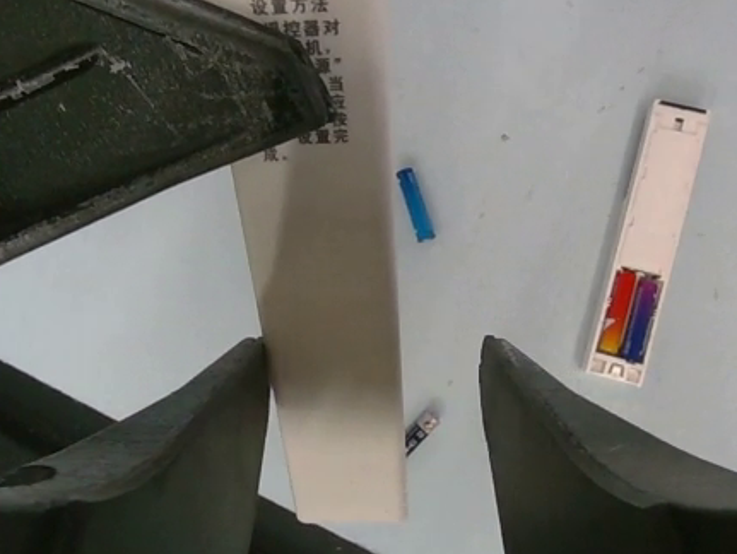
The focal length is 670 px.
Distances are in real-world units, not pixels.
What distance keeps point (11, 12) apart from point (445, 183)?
30.0 centimetres

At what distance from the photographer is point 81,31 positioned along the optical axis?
0.104 metres

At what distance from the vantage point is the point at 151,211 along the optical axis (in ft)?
1.370

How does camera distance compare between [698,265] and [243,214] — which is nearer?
[243,214]

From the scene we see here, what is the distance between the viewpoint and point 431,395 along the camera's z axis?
1.237 feet

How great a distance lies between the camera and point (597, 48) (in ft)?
1.235

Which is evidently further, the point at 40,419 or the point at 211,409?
the point at 40,419

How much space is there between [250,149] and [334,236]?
26 millimetres

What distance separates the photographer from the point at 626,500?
64 millimetres

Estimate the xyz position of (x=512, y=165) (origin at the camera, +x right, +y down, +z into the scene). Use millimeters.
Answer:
(82, -64, 380)

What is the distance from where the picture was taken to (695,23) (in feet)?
1.205

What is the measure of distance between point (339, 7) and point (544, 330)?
11.39 inches

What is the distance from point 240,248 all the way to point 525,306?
0.171m

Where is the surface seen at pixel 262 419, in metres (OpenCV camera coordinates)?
(-0.022, 0.030, 0.142)

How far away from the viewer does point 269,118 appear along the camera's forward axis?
10.9cm

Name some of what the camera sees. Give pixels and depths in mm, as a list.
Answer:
- loose blue battery [414, 202]: 383 mm
- strip [322, 206]: 126 mm
- remote control [648, 248]: 348 mm
- black battery [421, 433]: 374 mm

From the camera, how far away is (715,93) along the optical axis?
0.362m

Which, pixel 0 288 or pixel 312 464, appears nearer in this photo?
pixel 312 464
